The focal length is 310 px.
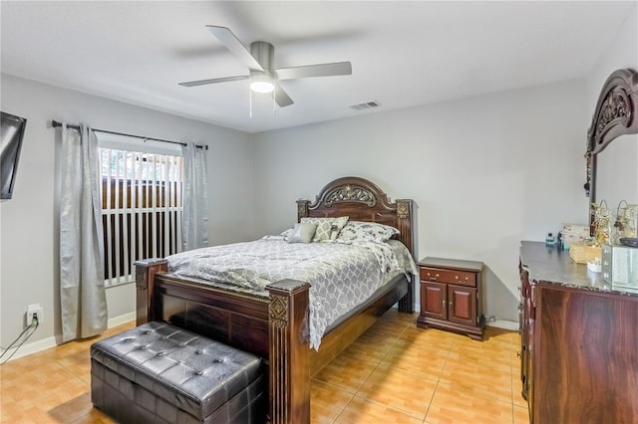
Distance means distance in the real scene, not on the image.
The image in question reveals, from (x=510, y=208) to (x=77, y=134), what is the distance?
4582mm

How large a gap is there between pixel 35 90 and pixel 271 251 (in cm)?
269

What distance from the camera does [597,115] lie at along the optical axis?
2439 millimetres

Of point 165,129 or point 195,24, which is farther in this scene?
point 165,129

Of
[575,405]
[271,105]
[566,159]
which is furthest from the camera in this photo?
[271,105]

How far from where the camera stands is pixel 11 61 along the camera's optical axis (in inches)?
98.1

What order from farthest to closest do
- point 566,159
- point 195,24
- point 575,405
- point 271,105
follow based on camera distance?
point 271,105 → point 566,159 → point 195,24 → point 575,405

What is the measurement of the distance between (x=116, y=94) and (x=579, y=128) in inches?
186

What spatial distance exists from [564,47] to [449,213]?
1.86m

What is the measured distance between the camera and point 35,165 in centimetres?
291

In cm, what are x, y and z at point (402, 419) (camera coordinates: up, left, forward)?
(-133, -53, 196)

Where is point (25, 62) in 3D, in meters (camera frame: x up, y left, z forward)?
(1.23, 2.40, 2.52)

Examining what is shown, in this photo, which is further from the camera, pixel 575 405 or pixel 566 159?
pixel 566 159

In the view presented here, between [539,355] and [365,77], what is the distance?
2507 mm

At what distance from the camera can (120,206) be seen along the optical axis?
11.7 ft

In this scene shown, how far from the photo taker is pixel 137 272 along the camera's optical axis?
255 cm

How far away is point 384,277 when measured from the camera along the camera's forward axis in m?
3.15

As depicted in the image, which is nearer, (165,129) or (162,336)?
(162,336)

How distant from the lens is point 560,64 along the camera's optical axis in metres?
2.65

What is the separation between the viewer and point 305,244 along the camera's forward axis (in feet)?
11.8

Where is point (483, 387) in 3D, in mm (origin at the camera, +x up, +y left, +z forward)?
(-1305, -1223, 2279)

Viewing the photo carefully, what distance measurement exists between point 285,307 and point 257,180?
149 inches

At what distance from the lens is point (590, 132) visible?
2693mm
